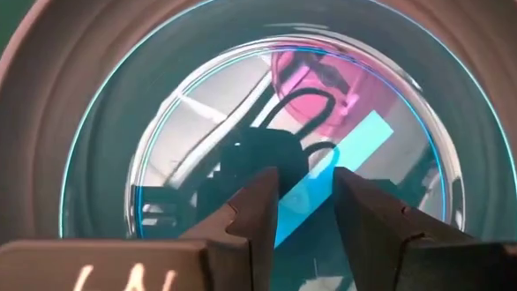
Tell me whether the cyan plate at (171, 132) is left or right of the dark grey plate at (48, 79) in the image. right
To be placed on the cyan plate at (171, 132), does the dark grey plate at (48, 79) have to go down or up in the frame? down
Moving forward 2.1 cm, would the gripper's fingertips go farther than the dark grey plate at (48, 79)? Yes.
